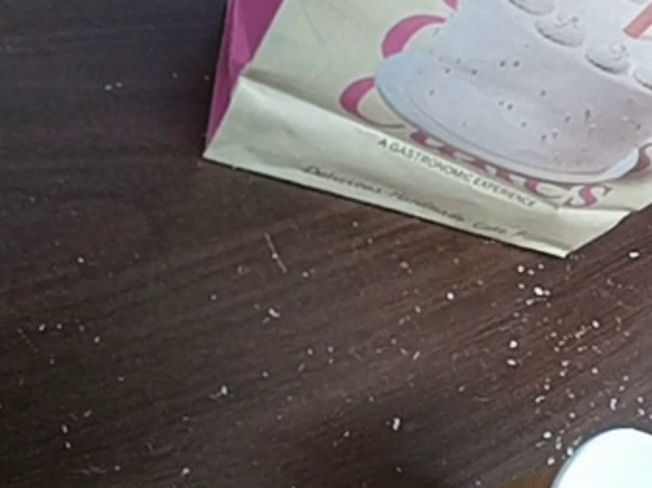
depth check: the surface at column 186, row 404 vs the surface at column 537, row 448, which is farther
surface at column 537, row 448
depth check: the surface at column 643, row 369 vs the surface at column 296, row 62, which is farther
surface at column 643, row 369
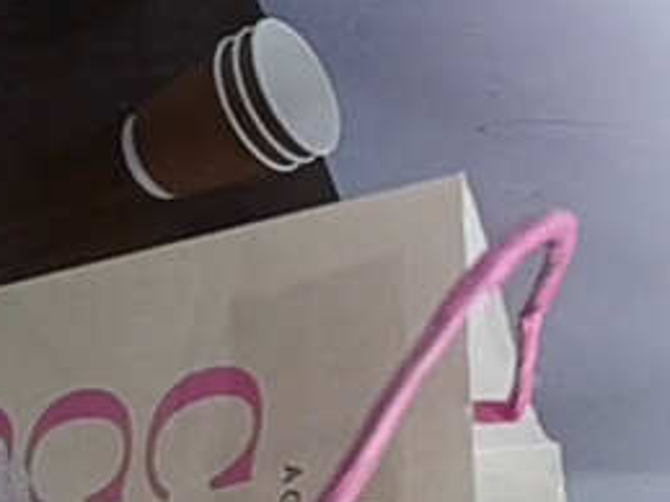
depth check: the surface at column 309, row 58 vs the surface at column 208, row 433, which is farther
surface at column 309, row 58
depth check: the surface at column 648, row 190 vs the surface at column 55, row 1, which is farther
surface at column 648, row 190
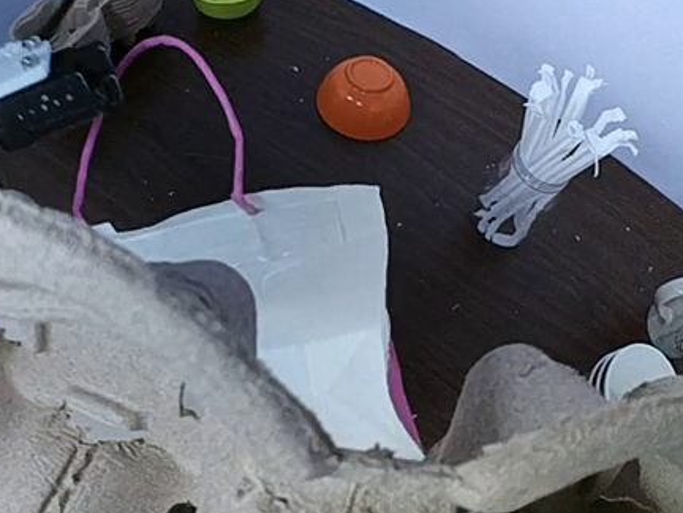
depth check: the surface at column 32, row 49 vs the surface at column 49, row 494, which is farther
surface at column 32, row 49
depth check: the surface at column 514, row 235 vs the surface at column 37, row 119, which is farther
surface at column 514, row 235
